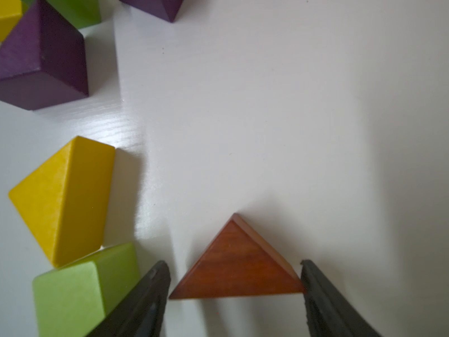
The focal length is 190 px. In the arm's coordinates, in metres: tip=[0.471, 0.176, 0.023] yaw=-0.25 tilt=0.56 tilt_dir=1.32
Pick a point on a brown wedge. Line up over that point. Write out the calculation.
Brown wedge: pixel (238, 271)
Where the gripper would land: (233, 272)
Error right in the image ≈ 0.003 m
Error up in the image ≈ 0.005 m
Image right, in the arm's axes = (cos(yaw), sin(yaw)) = (cos(-0.25), sin(-0.25)) = (0.969, -0.247)
Image up, in the arm's axes = (-sin(yaw), cos(yaw)) = (0.247, 0.969)
Move = error right × image right + error up × image up = 0.003 × (0.969, -0.247) + 0.005 × (0.247, 0.969) = (0.004, 0.004) m
New position = tip + move = (0.471, 0.176) + (0.004, 0.004) = (0.475, 0.180) m
Length of the move = √(0.004² + 0.004²) = 0.006 m
Lined up before the move (within 0.02 m)? 0.006 < 0.02, so yes
